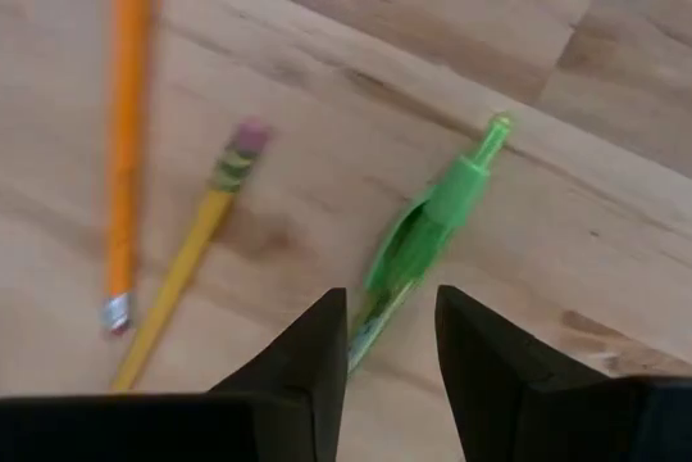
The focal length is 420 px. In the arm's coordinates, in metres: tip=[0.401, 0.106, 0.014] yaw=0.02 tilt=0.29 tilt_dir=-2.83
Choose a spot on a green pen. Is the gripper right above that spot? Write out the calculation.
Green pen: at (426, 231)
Going straight down, the gripper lands at: (398, 277)
Offset right in the image ~ 0.007 m
Offset up in the image ~ 0.016 m
Image right, in the arm's axes = (cos(yaw), sin(yaw)) = (cos(0.02), sin(0.02)) = (1.000, 0.020)
Image up, in the arm's axes = (-sin(yaw), cos(yaw)) = (-0.020, 1.000)
Move = offset right * image right + offset up * image up = 0.007 * (1.000, 0.020) + 0.016 * (-0.020, 1.000) = (0.007, 0.016) m
Target = tip + move = (0.401, 0.106) + (0.007, 0.016) = (0.408, 0.122) m
Length of the move = sqrt(0.007**2 + 0.016**2) = 0.017 m
Lined up (within 0.02 m)? 0.017 < 0.02, so yes
